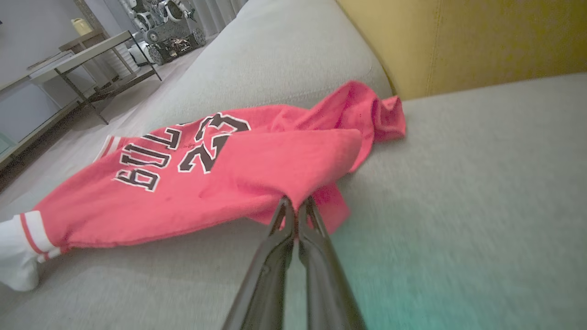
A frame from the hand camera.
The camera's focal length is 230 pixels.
The spot at pixel [164, 62] sits deeper in the scene than the table at pixel [91, 53], by 117 cm.
Compared with the spot at pixel [57, 160], the spot at pixel [78, 38] is farther from the lens by 54 cm.
The distance separating the spot at pixel [57, 160] and the table at pixel [91, 53] is roughly 81 cm.
Measured from the camera, the closer of the spot at pixel [541, 277] and the spot at pixel [166, 85] is the spot at pixel [541, 277].
The spot at pixel [178, 51] is at a depth of 269 cm.
The spot at pixel [75, 195] lies at roughly 22 cm from the camera.
In the real scene, the spot at pixel [166, 85] and the spot at pixel [75, 195] are separated by 219 cm, point to point.
